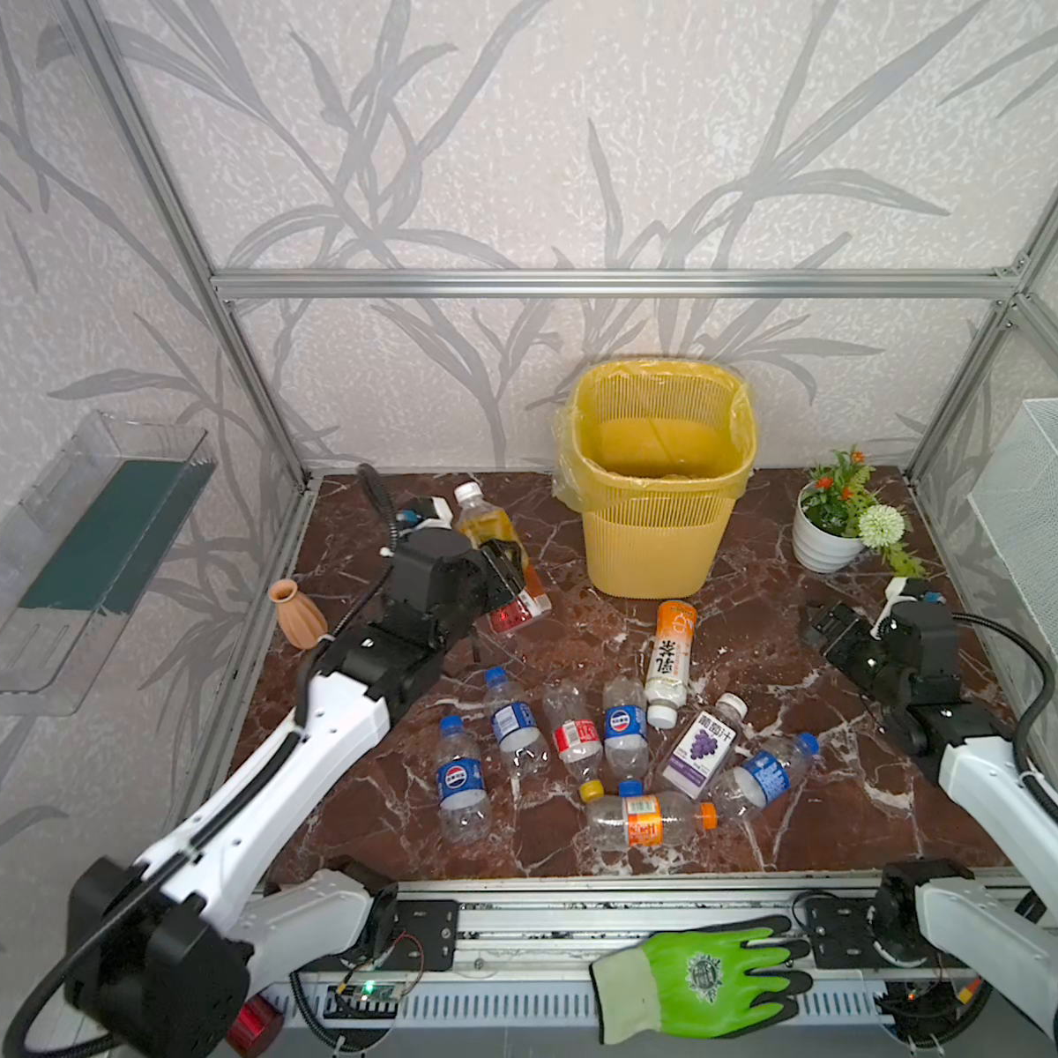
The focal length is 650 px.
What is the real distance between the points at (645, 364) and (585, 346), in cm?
14.6
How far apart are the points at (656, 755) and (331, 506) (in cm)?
72.5
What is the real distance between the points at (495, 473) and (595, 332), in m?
0.343
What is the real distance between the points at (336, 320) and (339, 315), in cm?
1.1
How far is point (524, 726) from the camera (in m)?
0.861
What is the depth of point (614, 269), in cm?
96.3
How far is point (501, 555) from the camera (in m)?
0.702
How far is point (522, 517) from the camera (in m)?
1.165
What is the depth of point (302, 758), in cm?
47.3
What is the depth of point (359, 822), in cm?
83.8
